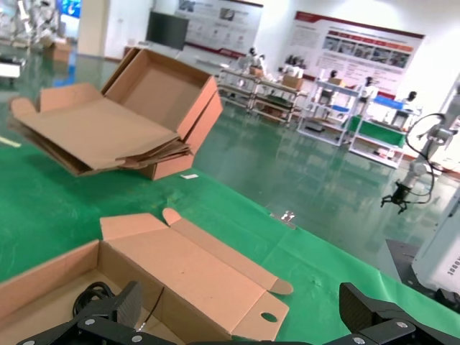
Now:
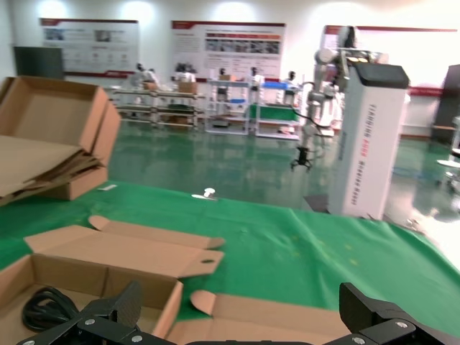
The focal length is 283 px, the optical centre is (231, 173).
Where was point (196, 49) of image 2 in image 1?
[313, 45]
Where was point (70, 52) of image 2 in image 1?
[194, 25]
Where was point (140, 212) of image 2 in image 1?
[213, 217]
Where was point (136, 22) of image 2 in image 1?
[262, 7]
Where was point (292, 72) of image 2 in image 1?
[413, 93]
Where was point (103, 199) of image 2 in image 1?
[181, 188]
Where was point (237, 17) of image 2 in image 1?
[369, 19]
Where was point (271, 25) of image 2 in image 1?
[406, 34]
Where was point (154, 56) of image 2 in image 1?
[269, 43]
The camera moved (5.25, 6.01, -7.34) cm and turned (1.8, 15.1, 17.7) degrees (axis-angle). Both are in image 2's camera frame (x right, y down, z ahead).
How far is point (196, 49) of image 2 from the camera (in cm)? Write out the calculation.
Same point in image 1: (313, 45)
Lens distortion: small
With the camera's turn undone = (313, 45) rotated by (-1.8, -15.1, -17.7) degrees = (197, 51)
Disparity in y = 51 - 49 = 2 px, too small to triangulate
Estimated depth: about 588.1 cm
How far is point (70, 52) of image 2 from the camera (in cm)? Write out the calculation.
Same point in image 1: (194, 25)
Lens distortion: small
With the camera's turn undone = (194, 25) rotated by (-1.8, -15.1, -17.7) degrees = (69, 54)
Disparity in y = 54 - 52 = 2 px, too small to triangulate
Estimated depth: about 612.0 cm
